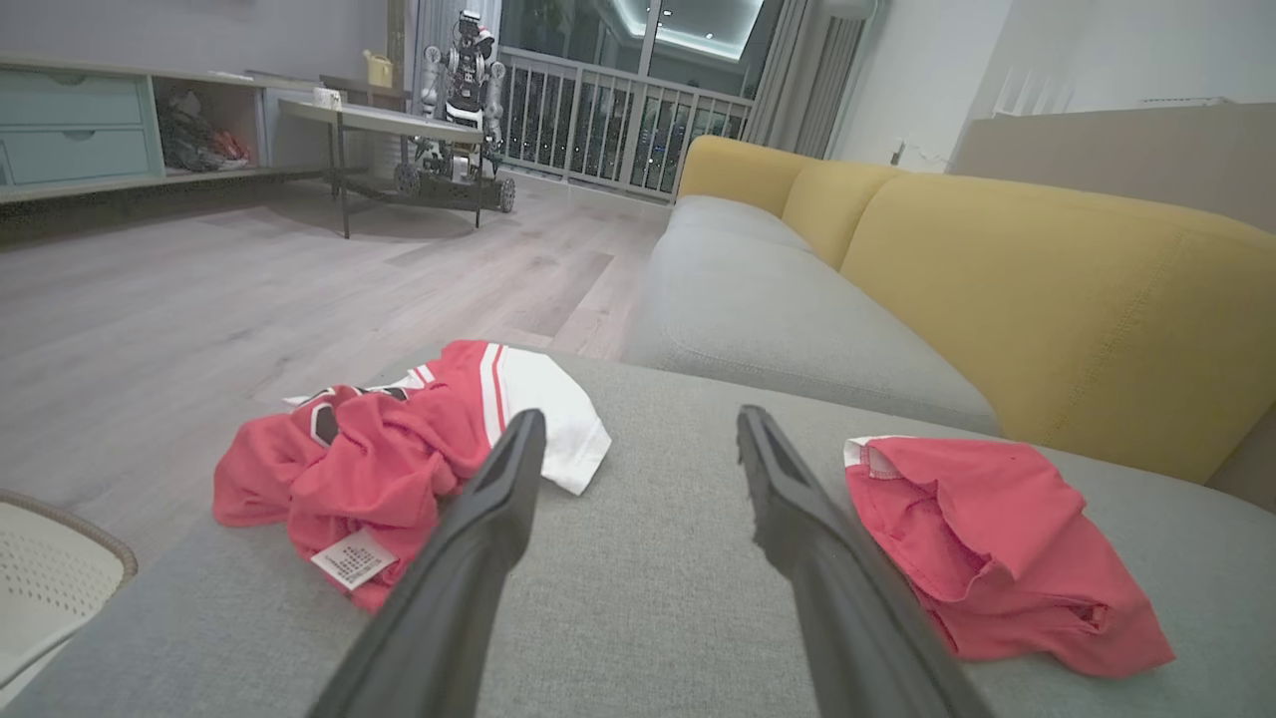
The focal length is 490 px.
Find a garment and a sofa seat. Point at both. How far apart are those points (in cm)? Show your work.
Garment: pixel (339, 467), depth ≈ 23.8 cm
Sofa seat: pixel (755, 320), depth ≈ 78.8 cm
Offset across the image ≈ 35.3 cm
Depth offset = 78.8 - 23.8 = 55.0 cm
Total distance = √(offset across the image² + depth offset²) = √(35.3² + 55.0²) = 65.4 cm
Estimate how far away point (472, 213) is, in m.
2.671
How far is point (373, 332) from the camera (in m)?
1.272
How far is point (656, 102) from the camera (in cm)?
354.6
